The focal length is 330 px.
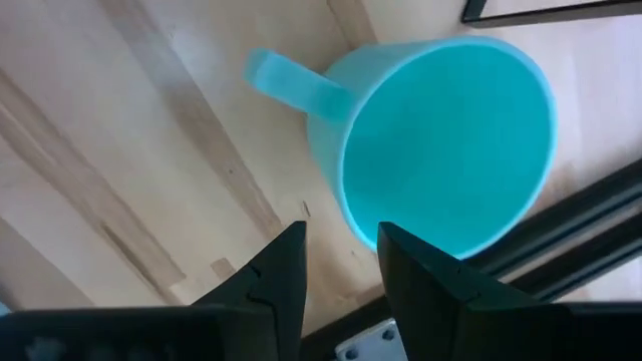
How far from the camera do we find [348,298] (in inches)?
9.63

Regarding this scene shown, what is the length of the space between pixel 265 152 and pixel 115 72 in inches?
3.40

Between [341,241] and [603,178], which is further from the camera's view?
[603,178]

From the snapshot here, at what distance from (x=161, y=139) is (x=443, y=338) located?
0.170m

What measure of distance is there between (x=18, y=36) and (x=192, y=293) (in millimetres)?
168

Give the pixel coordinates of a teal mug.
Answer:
(452, 140)

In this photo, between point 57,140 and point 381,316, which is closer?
point 57,140

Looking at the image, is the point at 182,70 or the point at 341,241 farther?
the point at 341,241

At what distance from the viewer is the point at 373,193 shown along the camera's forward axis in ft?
0.663

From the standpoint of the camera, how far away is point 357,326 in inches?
9.50

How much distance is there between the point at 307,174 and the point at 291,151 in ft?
0.059

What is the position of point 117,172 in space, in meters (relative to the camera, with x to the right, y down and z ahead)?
(-0.113, -0.004, 0.182)

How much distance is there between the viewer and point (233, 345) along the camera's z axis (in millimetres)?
36

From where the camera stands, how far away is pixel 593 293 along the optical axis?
0.290m

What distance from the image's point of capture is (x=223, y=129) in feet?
0.606

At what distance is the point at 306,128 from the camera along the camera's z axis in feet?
0.634

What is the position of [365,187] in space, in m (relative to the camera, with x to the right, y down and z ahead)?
(0.029, 0.004, 0.203)

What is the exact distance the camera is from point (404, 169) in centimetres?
20.0
